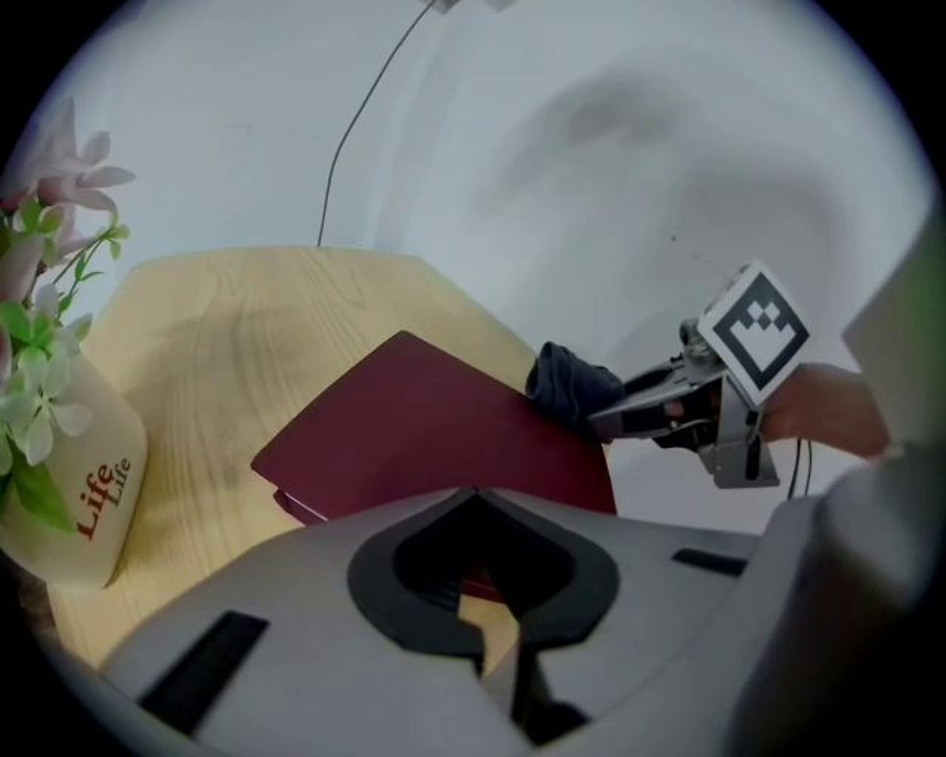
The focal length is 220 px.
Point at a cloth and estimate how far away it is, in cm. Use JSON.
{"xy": [569, 388], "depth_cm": 17.5}
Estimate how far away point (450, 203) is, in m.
0.445
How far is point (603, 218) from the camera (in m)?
0.267
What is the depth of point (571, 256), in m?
0.321
